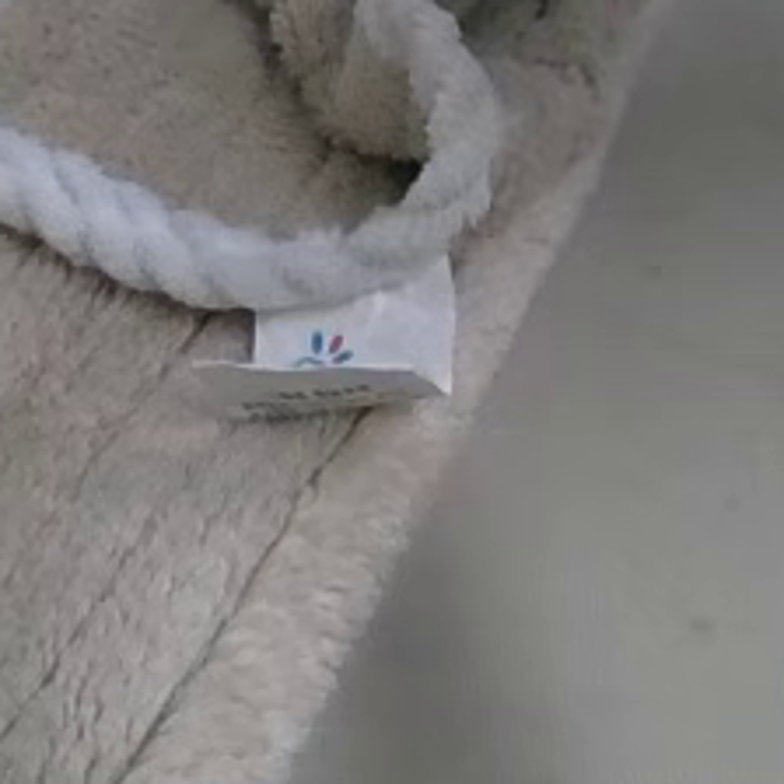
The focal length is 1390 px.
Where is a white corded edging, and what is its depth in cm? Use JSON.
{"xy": [26, 180], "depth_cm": 16.9}
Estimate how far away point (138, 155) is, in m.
0.182
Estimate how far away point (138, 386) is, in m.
0.157
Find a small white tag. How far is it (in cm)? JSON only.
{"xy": [376, 351], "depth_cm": 15.7}
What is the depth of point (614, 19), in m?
0.214
